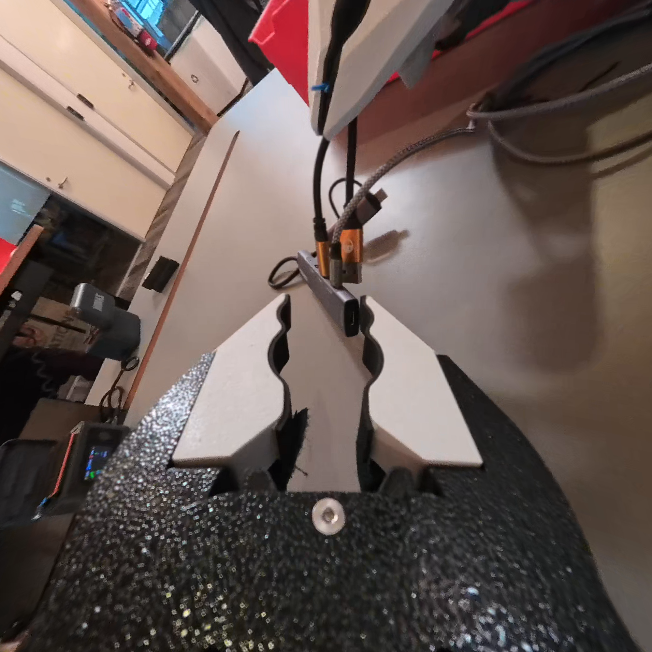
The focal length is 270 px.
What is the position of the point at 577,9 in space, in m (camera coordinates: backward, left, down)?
(-0.184, -0.169, -0.212)

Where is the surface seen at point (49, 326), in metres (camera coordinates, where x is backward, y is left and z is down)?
(-2.942, 2.961, 0.001)

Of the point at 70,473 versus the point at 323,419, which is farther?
the point at 70,473

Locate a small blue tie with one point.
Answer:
[323, 88]

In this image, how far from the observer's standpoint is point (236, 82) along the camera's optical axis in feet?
11.674

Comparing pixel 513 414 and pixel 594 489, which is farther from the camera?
pixel 513 414

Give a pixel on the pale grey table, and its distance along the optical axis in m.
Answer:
(442,281), 0.165 m

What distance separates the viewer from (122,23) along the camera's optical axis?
2384 millimetres

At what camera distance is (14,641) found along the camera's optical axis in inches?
12.00

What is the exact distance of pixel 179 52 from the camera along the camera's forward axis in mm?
3315

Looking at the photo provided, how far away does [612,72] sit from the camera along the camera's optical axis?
15.4 centimetres

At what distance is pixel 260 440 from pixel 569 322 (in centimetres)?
13.9

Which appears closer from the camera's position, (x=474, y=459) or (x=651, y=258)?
(x=474, y=459)

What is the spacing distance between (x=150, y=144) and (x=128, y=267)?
184.1 cm

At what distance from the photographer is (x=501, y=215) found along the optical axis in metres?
0.159

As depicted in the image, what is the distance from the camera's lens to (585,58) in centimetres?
16.7

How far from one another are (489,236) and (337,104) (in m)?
0.109

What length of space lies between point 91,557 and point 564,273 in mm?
186

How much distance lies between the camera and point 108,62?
3540mm
